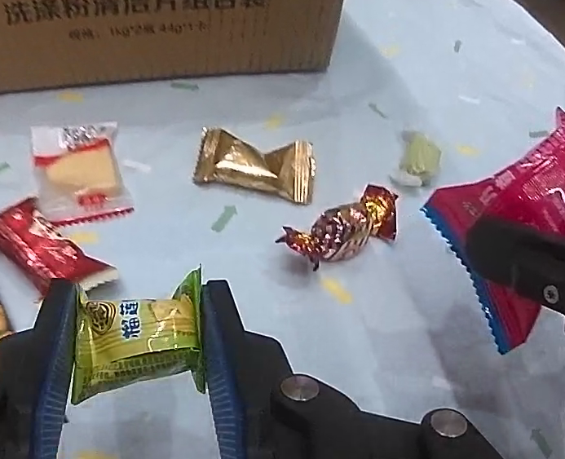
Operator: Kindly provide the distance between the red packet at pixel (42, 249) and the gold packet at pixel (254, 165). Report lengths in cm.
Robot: 10.2cm
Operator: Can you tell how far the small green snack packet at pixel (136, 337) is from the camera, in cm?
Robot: 11.0cm
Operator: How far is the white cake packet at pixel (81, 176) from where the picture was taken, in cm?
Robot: 21.1cm
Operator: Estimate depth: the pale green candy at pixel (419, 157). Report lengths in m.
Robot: 0.251m
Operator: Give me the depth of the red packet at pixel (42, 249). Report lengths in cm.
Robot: 17.6cm
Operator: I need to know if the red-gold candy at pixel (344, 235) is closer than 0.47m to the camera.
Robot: yes
